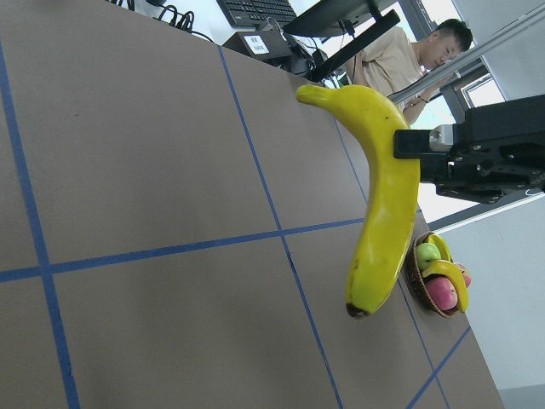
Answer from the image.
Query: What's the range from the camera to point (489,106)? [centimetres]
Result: 31.0
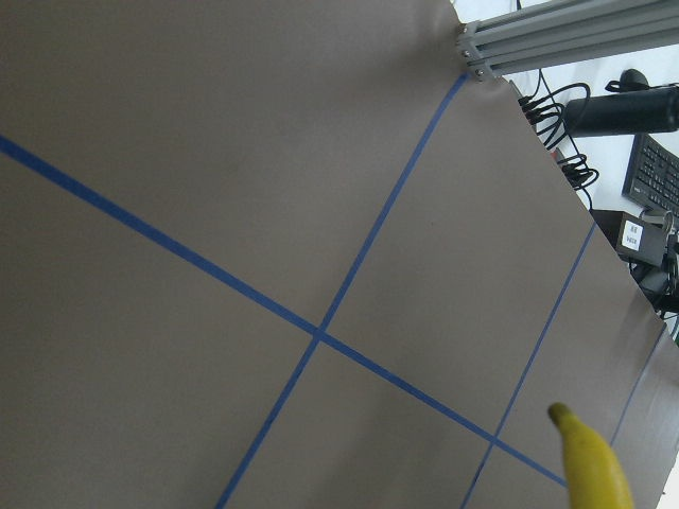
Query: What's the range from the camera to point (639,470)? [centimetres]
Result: 110.5
